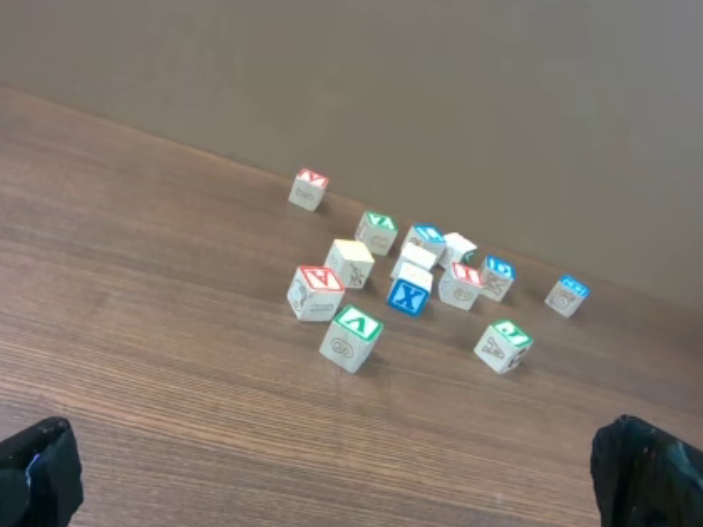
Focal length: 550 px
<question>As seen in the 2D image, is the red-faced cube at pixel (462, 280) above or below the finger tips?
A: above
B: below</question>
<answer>A</answer>
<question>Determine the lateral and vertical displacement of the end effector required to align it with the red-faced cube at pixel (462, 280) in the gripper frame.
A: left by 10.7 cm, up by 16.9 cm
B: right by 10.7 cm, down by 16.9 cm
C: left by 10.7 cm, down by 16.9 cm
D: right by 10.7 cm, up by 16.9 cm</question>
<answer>B</answer>
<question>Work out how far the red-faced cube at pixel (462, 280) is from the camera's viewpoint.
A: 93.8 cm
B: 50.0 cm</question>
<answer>B</answer>
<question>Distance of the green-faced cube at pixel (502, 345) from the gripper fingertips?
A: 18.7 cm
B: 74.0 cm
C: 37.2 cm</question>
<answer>C</answer>
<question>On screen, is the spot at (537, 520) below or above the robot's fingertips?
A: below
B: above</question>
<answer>A</answer>
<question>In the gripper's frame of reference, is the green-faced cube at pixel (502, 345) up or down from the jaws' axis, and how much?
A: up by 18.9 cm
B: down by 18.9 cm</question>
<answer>B</answer>
